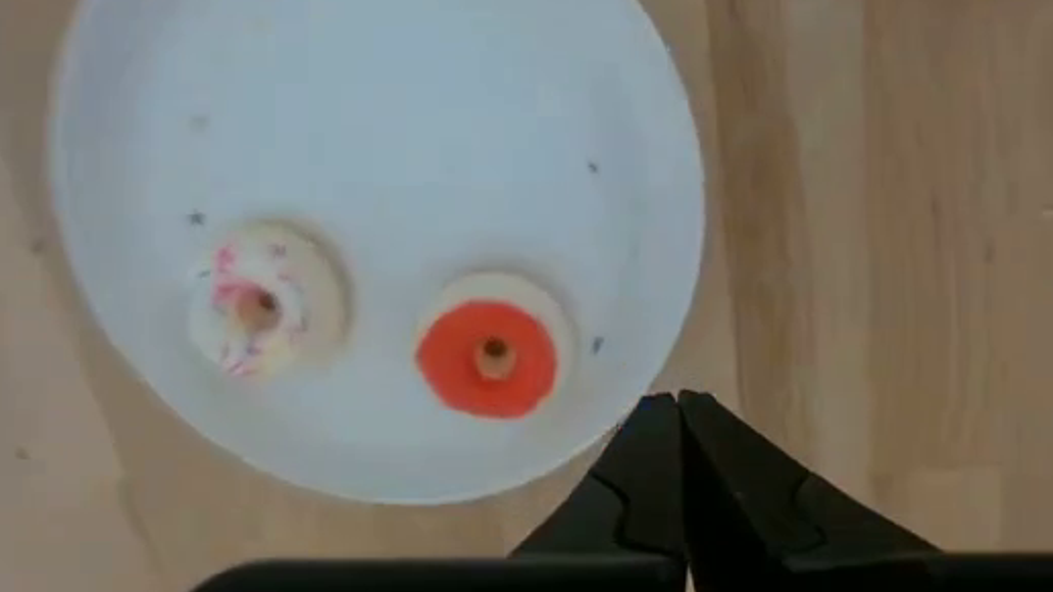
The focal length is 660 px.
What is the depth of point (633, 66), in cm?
18.8
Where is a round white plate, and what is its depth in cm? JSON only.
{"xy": [133, 105], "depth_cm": 20.1}
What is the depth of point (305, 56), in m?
0.202
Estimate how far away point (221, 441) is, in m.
0.215
